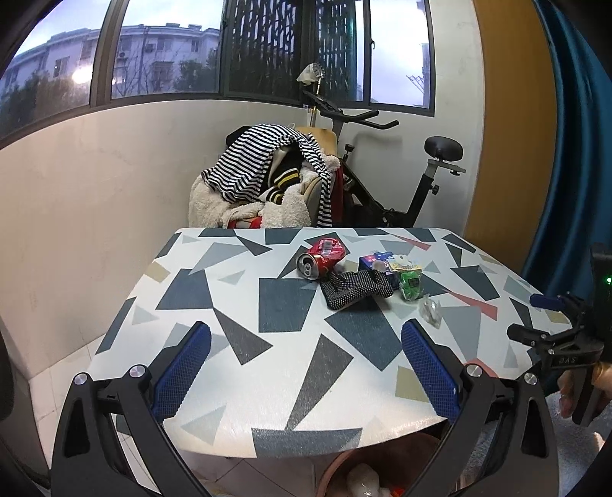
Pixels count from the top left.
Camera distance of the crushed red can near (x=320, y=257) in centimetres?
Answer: 43.4 cm
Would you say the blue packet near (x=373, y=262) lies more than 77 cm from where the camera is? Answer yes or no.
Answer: no
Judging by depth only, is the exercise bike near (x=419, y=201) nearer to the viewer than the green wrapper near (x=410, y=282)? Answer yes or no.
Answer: no
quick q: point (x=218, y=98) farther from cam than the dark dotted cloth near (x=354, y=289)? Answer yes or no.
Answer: yes
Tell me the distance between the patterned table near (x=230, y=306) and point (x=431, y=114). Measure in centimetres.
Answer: 146.6 cm
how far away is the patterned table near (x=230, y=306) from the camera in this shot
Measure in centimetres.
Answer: 37.9 cm
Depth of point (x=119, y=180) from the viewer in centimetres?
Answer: 72.4 cm
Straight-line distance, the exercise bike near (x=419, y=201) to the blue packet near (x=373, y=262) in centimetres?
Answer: 85.4 cm
